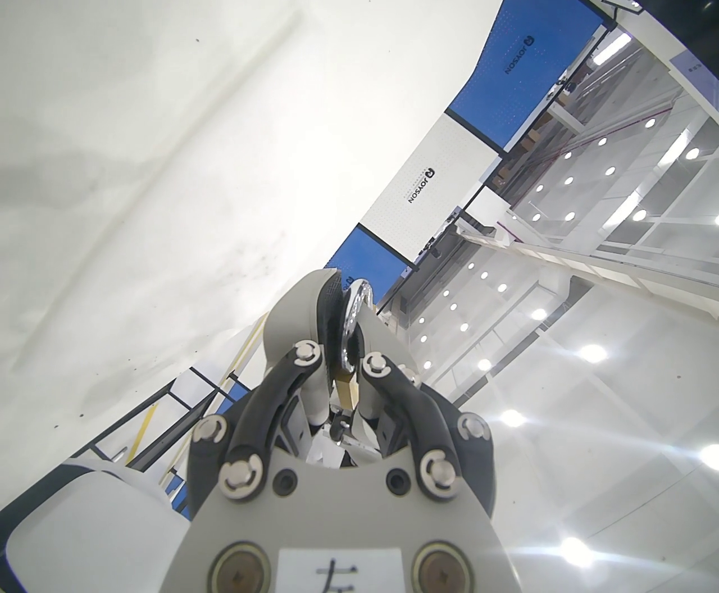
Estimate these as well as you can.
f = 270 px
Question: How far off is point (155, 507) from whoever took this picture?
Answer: ~36 centimeters

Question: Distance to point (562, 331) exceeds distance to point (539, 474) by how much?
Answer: ~130 centimeters

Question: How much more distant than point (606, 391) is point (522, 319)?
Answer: ~304 centimeters

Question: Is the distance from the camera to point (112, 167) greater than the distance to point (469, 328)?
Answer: no

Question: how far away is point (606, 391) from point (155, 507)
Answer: ~829 centimeters

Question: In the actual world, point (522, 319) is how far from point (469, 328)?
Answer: ~204 centimeters

